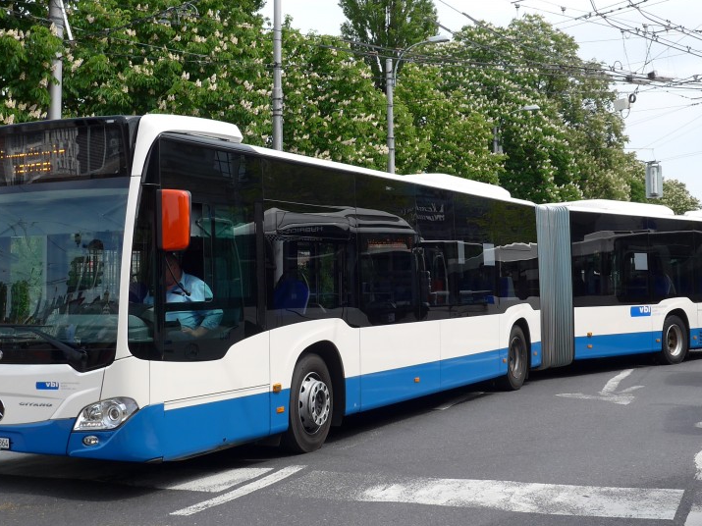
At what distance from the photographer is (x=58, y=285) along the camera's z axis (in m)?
8.32

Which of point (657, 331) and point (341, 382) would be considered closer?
point (341, 382)

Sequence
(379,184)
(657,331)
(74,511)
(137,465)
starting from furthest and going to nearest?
1. (657,331)
2. (379,184)
3. (137,465)
4. (74,511)

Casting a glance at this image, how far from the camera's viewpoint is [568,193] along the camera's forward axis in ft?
176

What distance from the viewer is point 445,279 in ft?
44.9

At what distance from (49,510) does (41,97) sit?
45.1 ft

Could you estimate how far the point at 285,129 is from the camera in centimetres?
3247

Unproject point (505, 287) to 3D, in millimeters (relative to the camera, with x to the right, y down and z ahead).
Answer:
(2182, 338, 15870)

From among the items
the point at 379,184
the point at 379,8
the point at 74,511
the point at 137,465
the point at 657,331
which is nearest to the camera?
the point at 74,511

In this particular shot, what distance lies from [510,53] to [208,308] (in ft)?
151

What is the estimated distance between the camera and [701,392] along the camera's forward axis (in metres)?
15.6

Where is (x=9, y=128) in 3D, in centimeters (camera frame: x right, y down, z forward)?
(-269, -106, 880)

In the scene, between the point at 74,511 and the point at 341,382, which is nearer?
the point at 74,511

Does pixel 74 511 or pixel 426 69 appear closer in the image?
pixel 74 511

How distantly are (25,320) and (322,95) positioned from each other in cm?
2622

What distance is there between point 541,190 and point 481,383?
1492 inches

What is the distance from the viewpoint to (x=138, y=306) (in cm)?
820

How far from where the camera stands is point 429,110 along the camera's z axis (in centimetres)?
4293

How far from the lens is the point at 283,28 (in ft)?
109

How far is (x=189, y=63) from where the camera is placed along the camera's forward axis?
81.4ft

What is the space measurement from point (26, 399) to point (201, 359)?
4.40 feet

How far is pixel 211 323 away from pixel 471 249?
639cm

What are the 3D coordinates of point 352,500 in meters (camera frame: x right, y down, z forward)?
(0.01, 1.72, 8.21)
